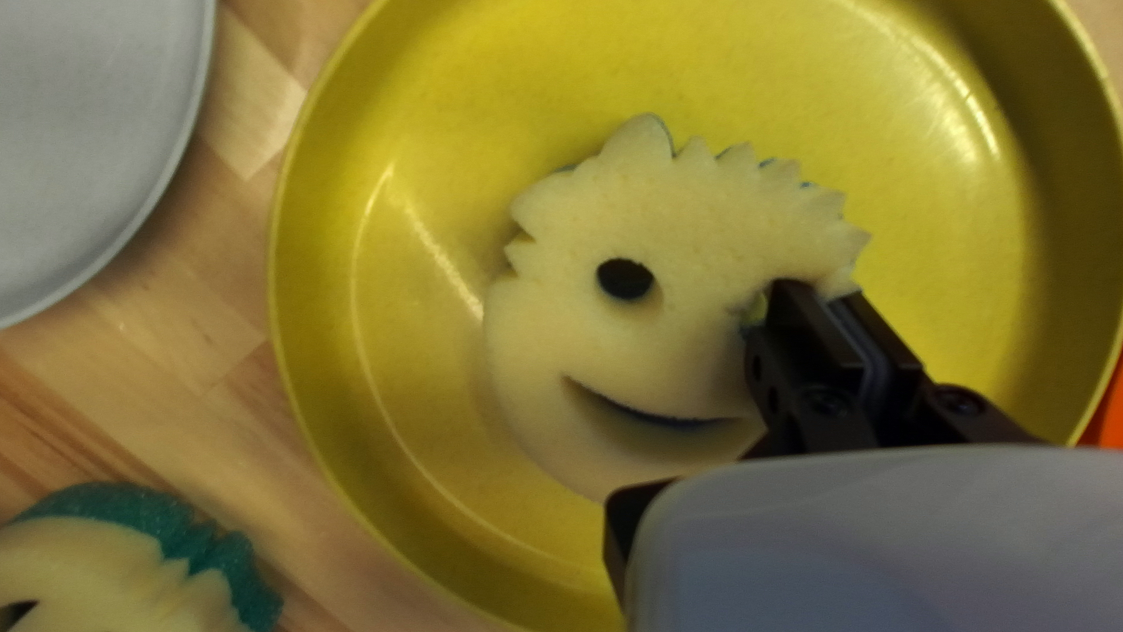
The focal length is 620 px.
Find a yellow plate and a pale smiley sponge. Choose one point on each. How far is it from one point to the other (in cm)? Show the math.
Yellow plate: at (937, 106), depth ≈ 18.2 cm
Pale smiley sponge: at (653, 246), depth ≈ 14.7 cm
Gap in the image plane ≈ 10.0 cm
Depth gap = 18.2 - 14.7 = 3.5 cm
Distance = √(gap in the image plane² + depth gap²) = √(10.0² + 3.5²) = 10.6 cm
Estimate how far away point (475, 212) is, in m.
0.19
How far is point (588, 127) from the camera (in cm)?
18.3
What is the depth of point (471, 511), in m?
0.23
